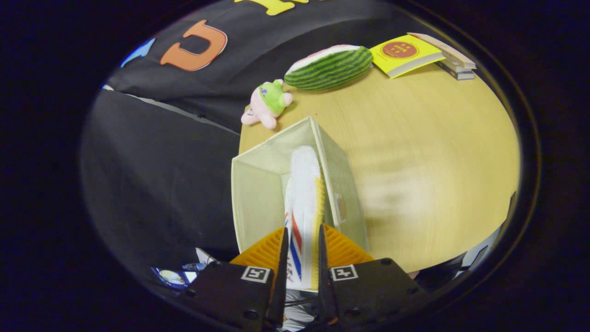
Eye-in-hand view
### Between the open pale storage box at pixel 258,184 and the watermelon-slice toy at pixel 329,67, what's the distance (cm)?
40.3 cm or so.

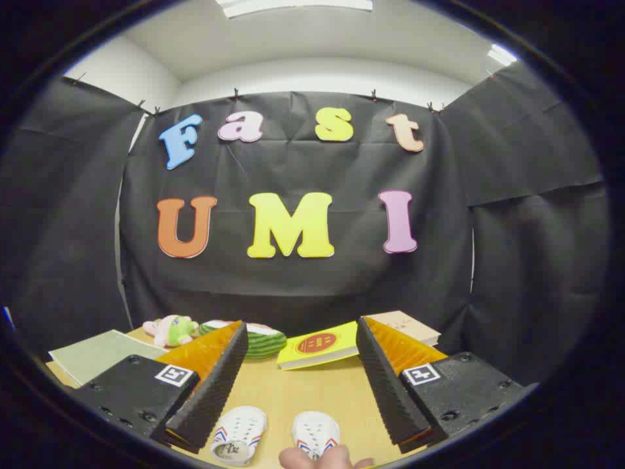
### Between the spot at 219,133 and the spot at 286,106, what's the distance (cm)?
37.3 cm or so.

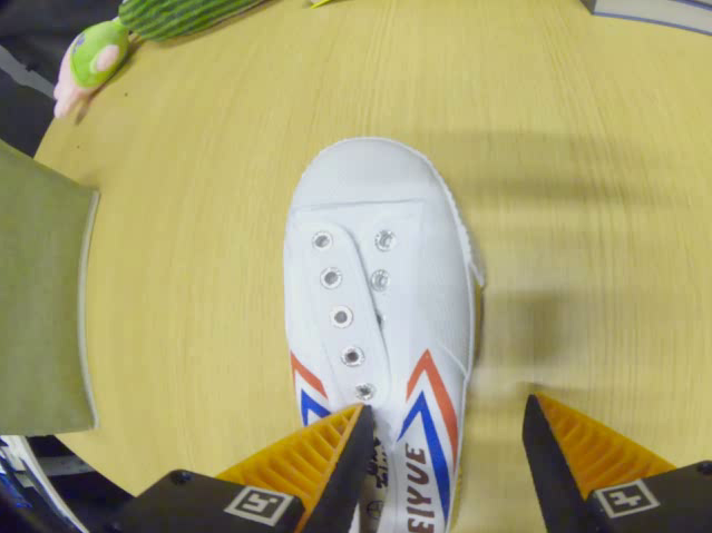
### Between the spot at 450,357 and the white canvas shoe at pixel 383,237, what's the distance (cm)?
6.4 cm or so.

